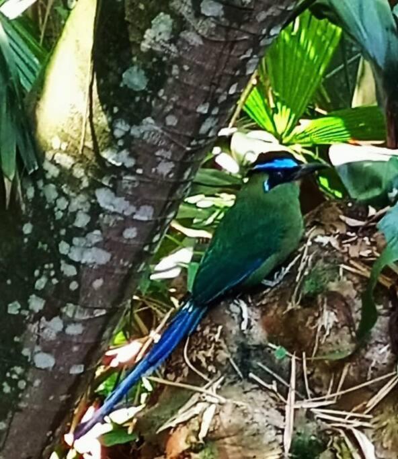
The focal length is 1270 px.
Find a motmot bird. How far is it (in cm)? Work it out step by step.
Position in the image: (231, 257)
Edges: (76, 438), (306, 164)
Apparent size = √((306 − 76)² + (438 − 164)²) = 358 px
True size ≈ 38.0 cm
Depth = focal length × true size / apparent size = 1270 × 38.0 / 358 = 134.8 cm
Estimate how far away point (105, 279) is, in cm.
109.2
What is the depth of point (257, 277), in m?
1.305
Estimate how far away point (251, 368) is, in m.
1.245
